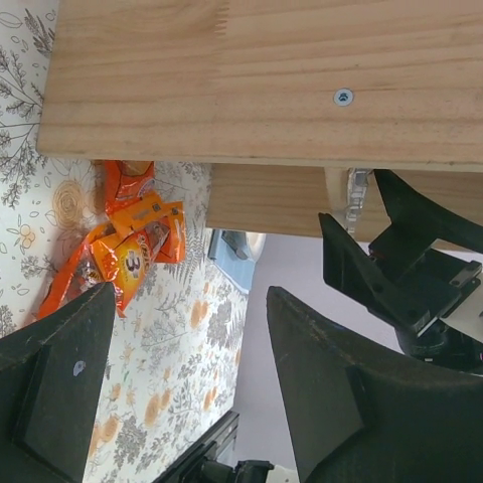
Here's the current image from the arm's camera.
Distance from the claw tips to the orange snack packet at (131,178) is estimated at 9.3 in.
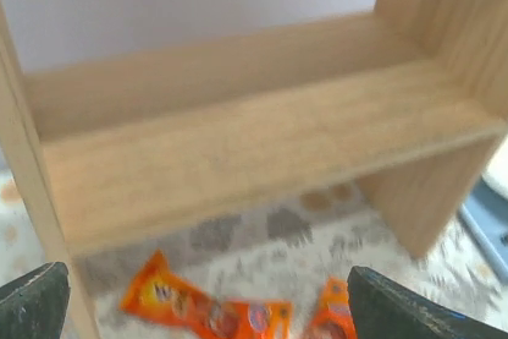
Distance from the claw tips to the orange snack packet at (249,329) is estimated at 13.4 in.
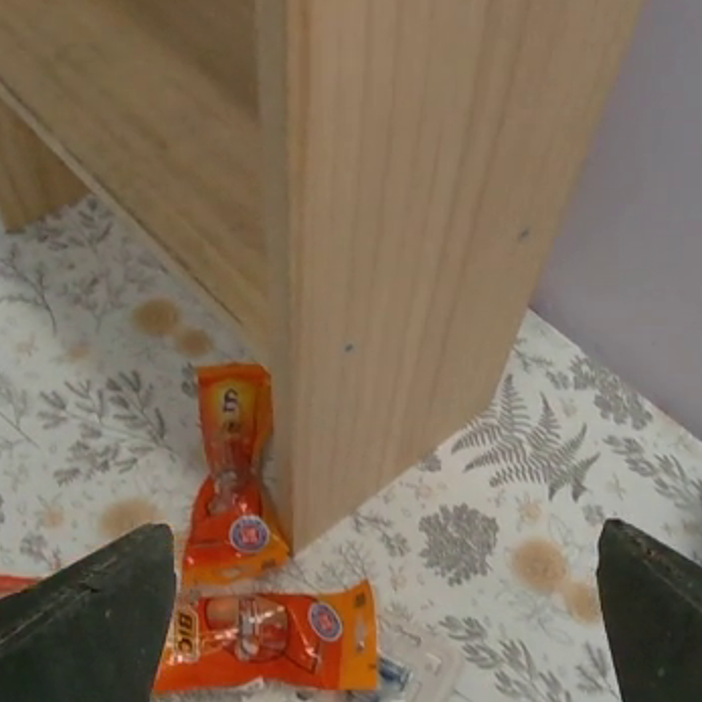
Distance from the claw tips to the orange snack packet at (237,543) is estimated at 15.3 in.
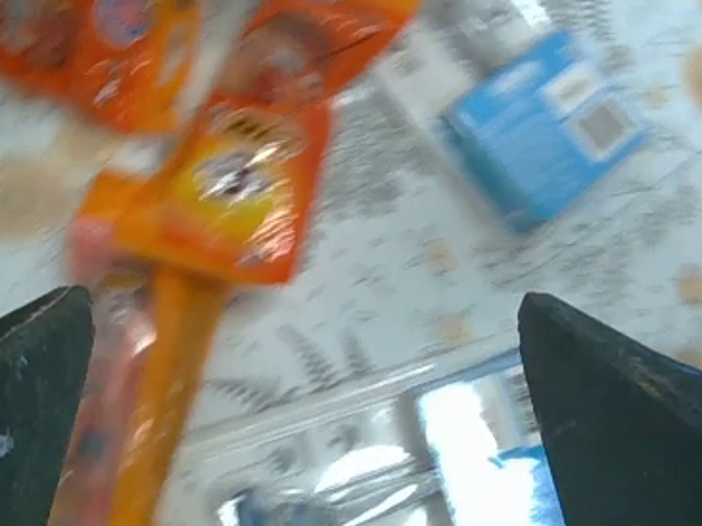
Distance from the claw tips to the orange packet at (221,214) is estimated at 6.2 in.
